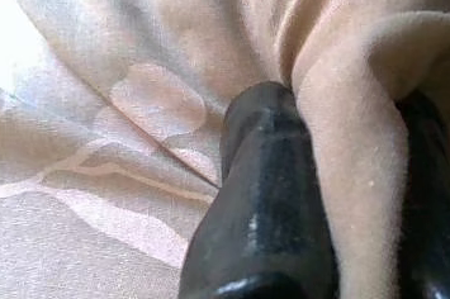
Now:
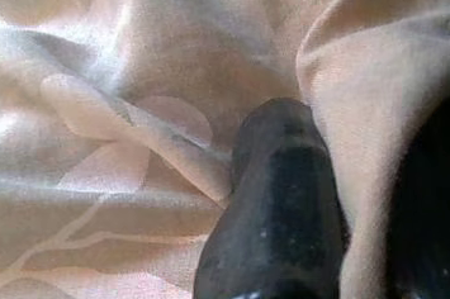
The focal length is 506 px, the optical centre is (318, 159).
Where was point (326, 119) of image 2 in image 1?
moved
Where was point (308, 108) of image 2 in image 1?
moved
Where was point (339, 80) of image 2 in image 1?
moved
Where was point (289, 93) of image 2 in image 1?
moved
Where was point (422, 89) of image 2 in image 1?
moved
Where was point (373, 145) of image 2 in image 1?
moved
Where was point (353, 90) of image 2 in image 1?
moved
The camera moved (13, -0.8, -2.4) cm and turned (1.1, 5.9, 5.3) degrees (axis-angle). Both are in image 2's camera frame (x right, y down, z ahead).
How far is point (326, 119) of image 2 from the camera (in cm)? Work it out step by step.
Match in image 1: it moved, so can't triangulate
Depth by eye ≈ 7.2 cm
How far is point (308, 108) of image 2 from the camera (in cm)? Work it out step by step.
Match in image 1: it moved, so can't triangulate
Depth by eye ≈ 8.2 cm
